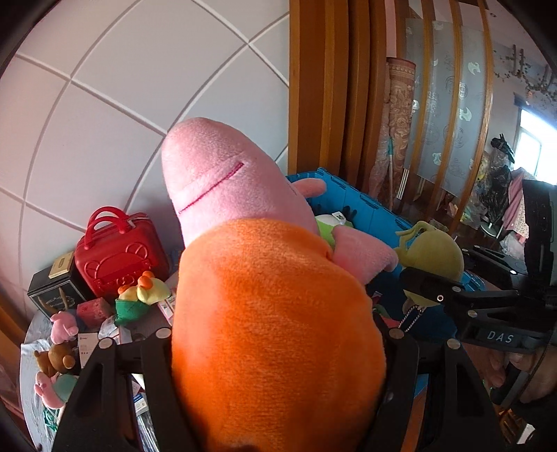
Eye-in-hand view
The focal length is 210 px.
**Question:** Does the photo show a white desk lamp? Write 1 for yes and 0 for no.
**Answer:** 0

